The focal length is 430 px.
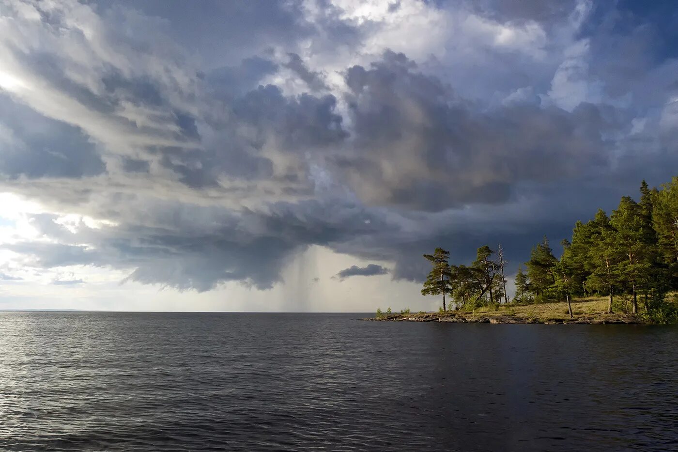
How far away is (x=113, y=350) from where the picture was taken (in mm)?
71312

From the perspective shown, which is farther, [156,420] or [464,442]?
[156,420]

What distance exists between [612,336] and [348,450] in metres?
70.2

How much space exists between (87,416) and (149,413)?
401 cm

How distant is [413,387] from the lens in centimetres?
3684

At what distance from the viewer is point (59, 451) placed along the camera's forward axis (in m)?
22.2

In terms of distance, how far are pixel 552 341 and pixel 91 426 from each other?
219 ft

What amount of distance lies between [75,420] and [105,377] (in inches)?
691

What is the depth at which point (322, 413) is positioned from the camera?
28734mm

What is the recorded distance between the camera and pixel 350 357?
189 feet

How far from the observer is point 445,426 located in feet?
83.4

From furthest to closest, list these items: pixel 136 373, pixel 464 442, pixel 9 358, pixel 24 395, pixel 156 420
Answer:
pixel 9 358, pixel 136 373, pixel 24 395, pixel 156 420, pixel 464 442

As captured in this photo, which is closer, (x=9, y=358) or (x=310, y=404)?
(x=310, y=404)

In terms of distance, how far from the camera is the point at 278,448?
21.9 m

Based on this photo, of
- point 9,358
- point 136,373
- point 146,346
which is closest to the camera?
point 136,373

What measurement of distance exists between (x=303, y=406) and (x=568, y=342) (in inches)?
2088

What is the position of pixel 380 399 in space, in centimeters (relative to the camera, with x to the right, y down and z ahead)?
(316, 1312, 3222)

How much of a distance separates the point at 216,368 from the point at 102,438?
84.1 feet

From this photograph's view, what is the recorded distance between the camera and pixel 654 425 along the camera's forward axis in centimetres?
2488

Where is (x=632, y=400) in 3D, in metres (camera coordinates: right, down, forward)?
(21.05, 12.53, 30.59)

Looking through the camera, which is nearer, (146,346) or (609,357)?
(609,357)

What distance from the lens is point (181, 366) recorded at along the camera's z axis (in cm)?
5166

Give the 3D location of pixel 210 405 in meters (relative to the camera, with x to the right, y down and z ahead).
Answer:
(-9.39, 13.11, 31.16)
